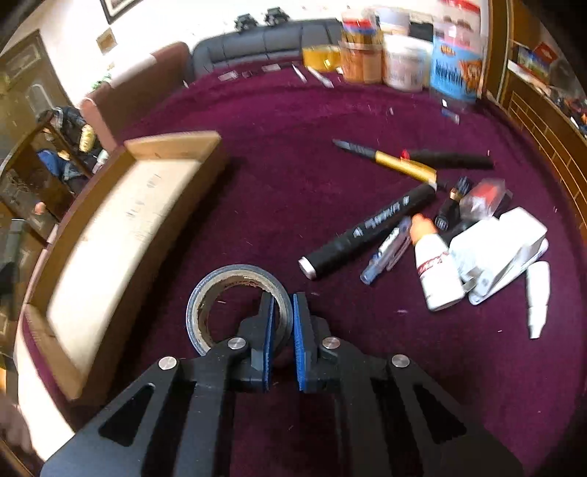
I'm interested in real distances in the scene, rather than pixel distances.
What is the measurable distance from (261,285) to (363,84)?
40.3 centimetres

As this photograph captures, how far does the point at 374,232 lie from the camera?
0.514 ft

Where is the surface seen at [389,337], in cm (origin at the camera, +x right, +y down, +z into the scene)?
(7.1, 6.3, 12.6)

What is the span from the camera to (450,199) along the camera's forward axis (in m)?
0.155

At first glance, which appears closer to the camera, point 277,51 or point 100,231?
point 100,231

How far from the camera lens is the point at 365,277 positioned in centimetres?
14.8

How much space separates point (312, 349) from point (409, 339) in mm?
92

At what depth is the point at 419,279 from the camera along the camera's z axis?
142 mm

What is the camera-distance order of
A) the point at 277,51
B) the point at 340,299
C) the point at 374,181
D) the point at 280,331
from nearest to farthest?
the point at 280,331 < the point at 340,299 < the point at 374,181 < the point at 277,51

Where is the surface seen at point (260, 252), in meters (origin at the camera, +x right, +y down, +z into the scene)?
(-0.016, 0.010, 0.176)

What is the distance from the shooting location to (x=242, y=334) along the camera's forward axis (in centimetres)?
8.4

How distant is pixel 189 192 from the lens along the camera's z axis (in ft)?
0.649

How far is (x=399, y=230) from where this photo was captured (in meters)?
0.153

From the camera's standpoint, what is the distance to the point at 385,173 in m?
0.200

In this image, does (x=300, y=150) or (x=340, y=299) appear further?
(x=300, y=150)

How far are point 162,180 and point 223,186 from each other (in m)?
0.095

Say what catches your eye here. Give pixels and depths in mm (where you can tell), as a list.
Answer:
- white stapler (503, 250)
- blue pen (385, 252): 148 mm
- yellow-handled utility knife (396, 161): 194 mm
- grey tape roll (206, 289): 115 mm
- white glue bottle (438, 271): 118 mm
- black marker (367, 230): 157 mm
